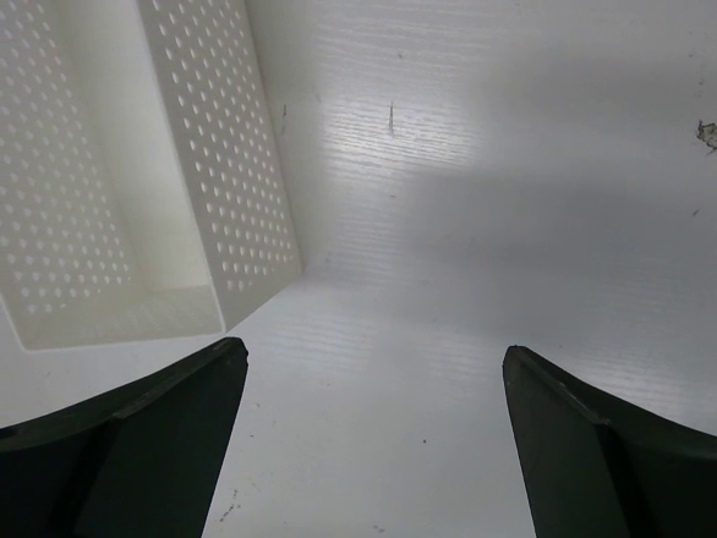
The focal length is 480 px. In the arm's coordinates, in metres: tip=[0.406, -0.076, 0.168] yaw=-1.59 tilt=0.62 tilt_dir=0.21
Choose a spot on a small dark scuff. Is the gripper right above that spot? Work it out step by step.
Small dark scuff: pixel (711, 133)
Going straight down, the gripper lands at: (422, 257)
Error right in the image ≈ 0.149 m
Error up in the image ≈ 0.072 m
Image right, in the arm's axes = (cos(yaw), sin(yaw)) = (cos(-1.59), sin(-1.59)) = (-0.019, -1.000)
Image up, in the arm's axes = (-sin(yaw), cos(yaw)) = (1.000, -0.019)
Move = error right × image right + error up × image up = 0.149 × (-0.019, -1.000) + 0.072 × (1.000, -0.019) = (0.069, -0.150) m
Target = tip + move = (0.406, -0.076) + (0.069, -0.150) = (0.475, -0.226) m
Length of the move = √(0.069² + (-0.150)²) = 0.165 m
Lined up (within 0.02 m)? 0.165 ≥ 0.02, so no
